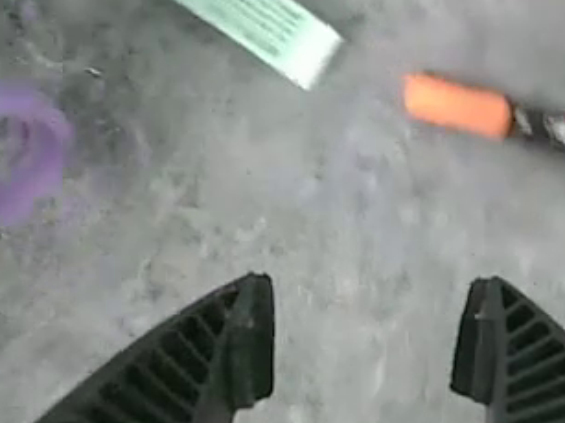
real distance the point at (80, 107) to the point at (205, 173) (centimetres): 3.7
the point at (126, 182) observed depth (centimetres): 22.9
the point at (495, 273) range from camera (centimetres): 23.1
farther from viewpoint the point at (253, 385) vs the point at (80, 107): point at (80, 107)
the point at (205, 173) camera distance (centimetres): 22.8
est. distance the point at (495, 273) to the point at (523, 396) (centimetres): 13.2
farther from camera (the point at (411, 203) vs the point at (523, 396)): point at (411, 203)
